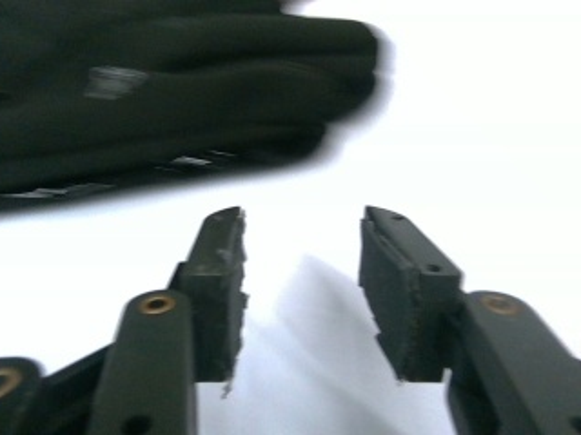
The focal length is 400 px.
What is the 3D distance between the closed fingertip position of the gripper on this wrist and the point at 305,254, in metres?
0.026

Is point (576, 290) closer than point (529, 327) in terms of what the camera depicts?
No

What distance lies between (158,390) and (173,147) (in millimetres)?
112

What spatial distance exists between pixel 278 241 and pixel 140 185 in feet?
0.188

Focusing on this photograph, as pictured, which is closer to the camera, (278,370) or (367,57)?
(278,370)

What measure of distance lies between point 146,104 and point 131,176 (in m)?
0.028

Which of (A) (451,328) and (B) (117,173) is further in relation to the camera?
(B) (117,173)

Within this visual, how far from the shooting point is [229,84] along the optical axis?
149 mm

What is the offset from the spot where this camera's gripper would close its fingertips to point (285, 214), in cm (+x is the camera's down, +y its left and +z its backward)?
(-0.7, 0.5, -3.2)

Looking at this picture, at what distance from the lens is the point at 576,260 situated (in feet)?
0.438

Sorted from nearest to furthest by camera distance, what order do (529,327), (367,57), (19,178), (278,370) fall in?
(529,327) < (278,370) < (19,178) < (367,57)

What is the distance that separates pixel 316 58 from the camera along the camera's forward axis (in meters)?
0.161

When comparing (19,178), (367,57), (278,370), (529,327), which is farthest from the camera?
(367,57)

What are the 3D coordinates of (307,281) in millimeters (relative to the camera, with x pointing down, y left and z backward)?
(22, -6, -133)

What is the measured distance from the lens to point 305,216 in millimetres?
144

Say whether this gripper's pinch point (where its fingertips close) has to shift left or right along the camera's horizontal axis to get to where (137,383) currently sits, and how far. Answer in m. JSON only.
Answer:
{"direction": "left", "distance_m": 0.023}

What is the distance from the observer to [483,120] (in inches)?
6.42

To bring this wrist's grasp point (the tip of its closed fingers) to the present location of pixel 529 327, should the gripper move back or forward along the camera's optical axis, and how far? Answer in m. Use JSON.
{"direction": "back", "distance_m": 0.048}

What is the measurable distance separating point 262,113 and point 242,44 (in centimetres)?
2.9

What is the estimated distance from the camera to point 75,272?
0.135m

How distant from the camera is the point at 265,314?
0.420 feet

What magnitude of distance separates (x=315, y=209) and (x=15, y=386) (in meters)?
0.109

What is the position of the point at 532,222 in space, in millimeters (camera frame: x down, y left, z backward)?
(2, -84, -141)

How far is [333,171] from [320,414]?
8.5cm

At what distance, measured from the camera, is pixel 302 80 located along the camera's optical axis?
0.153 metres

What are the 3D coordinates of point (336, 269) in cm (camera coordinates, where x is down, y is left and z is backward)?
(1.8, -1.6, -13.5)

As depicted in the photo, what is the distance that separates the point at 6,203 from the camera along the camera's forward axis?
0.478 feet
